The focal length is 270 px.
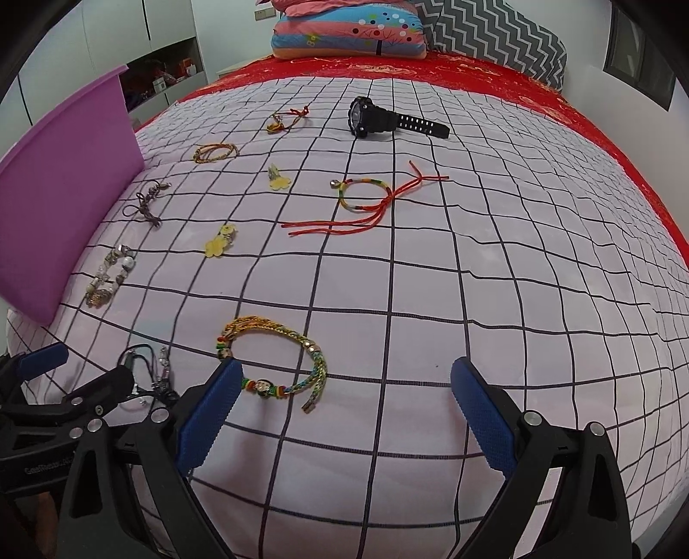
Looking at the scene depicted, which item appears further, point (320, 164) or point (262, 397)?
point (320, 164)

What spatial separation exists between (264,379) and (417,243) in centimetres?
13.8

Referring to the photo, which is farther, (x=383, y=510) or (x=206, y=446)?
(x=383, y=510)

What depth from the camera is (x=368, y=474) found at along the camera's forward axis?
108mm

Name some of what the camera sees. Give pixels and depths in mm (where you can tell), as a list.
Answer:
- braided yellow bracelet (276, 357)
- black watch (388, 118): 265 mm

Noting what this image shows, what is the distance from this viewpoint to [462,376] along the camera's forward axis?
103mm

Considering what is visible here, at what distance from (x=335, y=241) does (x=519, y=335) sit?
144 millimetres

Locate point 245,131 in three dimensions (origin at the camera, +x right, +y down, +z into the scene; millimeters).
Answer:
(-148, -238, 316)

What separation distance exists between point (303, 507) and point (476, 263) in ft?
0.62

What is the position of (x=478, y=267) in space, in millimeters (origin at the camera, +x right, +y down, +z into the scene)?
(95, -19, 174)

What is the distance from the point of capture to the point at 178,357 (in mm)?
145

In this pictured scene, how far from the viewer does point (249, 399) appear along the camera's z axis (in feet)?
0.43

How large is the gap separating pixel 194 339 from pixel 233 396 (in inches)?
2.90

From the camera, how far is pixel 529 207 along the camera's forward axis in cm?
21.4

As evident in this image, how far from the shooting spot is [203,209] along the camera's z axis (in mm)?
221

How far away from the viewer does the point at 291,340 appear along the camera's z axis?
0.494 feet

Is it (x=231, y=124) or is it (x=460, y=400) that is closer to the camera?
(x=460, y=400)

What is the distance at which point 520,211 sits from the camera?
0.21m
